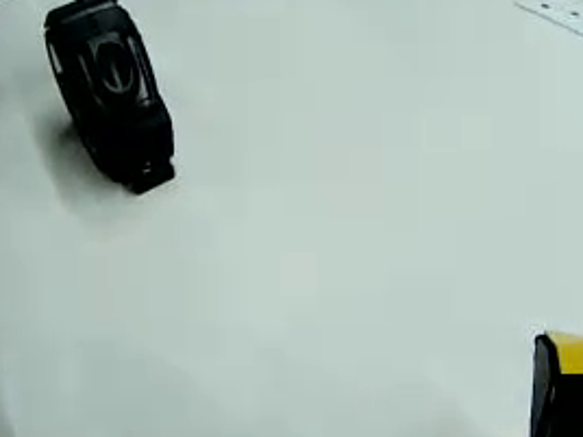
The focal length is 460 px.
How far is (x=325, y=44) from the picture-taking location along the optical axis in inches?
13.12

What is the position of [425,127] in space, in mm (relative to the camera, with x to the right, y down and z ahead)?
(81, -52, 265)

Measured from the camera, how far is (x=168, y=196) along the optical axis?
230mm

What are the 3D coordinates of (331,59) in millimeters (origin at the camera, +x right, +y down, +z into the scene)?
(30, -113, 318)

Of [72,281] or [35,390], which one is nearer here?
[35,390]

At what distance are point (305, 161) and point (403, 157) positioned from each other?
2.13 inches

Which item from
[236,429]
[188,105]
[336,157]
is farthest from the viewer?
[188,105]

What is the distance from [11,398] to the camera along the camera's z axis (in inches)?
6.05

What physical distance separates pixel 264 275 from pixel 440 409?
0.093 metres

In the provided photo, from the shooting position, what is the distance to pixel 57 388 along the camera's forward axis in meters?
0.160

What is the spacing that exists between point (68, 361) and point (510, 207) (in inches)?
8.58

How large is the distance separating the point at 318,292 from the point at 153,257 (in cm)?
7.6

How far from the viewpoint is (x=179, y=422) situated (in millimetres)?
156

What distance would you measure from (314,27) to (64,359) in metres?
0.305

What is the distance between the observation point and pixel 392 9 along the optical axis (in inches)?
14.92

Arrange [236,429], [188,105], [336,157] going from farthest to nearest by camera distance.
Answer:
[188,105] → [336,157] → [236,429]

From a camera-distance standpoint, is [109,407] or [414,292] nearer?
[109,407]

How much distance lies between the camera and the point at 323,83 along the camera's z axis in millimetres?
298

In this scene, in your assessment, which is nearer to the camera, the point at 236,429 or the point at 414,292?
the point at 236,429

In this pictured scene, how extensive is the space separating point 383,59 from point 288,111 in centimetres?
9.5

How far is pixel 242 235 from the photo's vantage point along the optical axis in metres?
0.214

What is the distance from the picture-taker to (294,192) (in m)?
0.233

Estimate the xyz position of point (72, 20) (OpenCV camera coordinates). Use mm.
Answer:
(-106, -94, 192)
